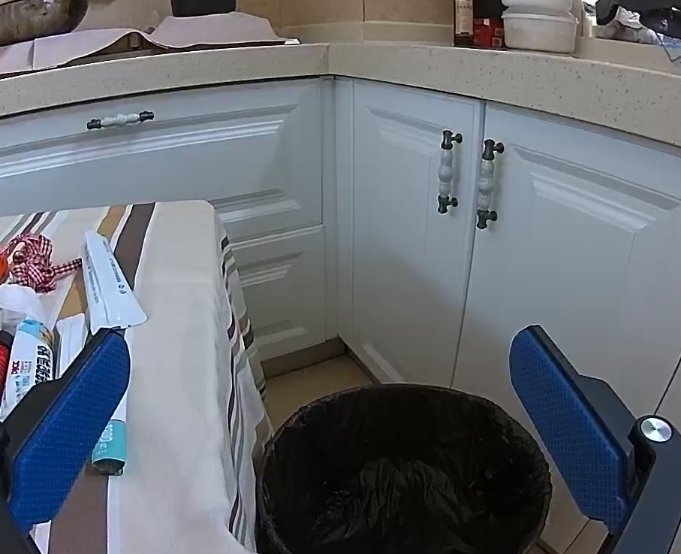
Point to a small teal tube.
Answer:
(111,443)

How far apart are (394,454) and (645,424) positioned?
0.49 meters

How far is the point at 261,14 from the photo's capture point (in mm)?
1217

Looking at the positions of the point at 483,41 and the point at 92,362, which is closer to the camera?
the point at 92,362

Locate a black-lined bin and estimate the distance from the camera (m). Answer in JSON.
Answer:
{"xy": [402, 484], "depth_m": 0.519}

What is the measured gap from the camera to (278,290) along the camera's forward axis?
40.27 inches

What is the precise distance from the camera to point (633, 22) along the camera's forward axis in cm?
71.0

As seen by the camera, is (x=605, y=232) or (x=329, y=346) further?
(x=329, y=346)

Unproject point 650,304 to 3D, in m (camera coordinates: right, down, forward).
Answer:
(0.326, 0.042, 0.411)

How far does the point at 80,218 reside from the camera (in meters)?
0.50

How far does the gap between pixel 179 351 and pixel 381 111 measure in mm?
592

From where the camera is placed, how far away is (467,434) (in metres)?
0.49

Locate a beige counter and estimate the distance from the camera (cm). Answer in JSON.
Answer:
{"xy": [395, 63], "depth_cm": 65.0}

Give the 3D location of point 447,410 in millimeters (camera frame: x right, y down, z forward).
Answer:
(120, 154, 504)

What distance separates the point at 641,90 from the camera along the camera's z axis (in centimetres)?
33.1

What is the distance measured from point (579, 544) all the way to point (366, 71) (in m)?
0.85

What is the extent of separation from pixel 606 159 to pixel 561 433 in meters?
0.43

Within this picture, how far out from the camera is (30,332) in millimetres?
256

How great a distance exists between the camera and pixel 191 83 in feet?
2.34
